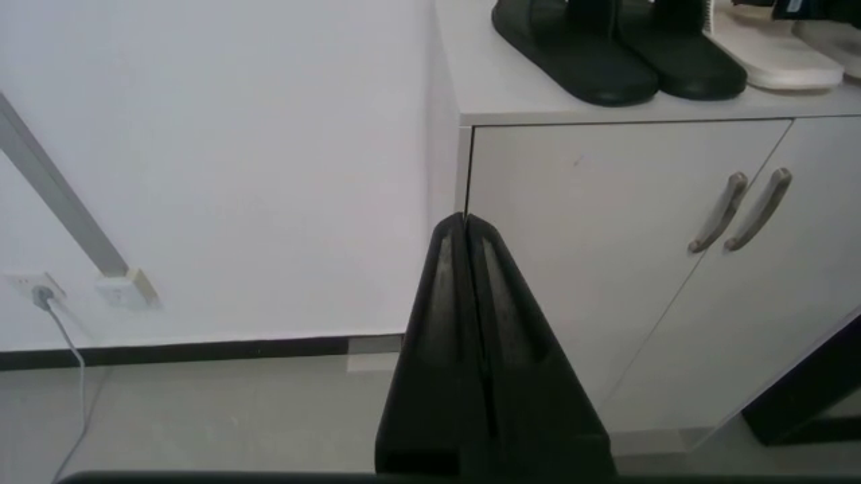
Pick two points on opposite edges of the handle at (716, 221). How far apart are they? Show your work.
Actual size ≈ 9.3 cm
Edge pixels: (698, 252), (744, 175)
Size in the image = sqrt((744 - 698)^2 + (252 - 175)^2) = 90 px
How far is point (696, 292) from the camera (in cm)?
52.8
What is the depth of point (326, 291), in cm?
92.0
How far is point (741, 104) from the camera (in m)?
0.359
